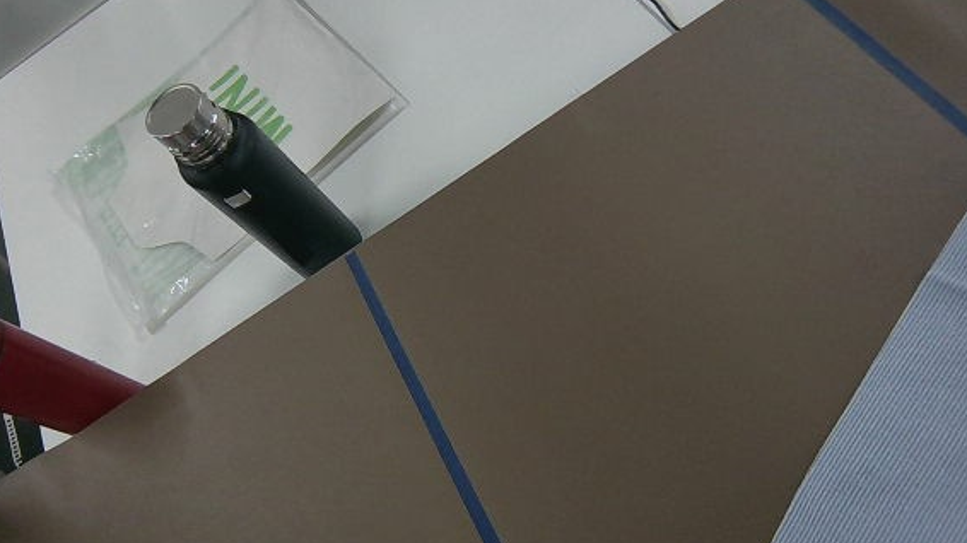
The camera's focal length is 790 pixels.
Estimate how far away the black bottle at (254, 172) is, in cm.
62.5
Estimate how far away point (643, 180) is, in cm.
57.4
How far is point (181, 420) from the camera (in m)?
0.62
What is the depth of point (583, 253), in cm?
56.6
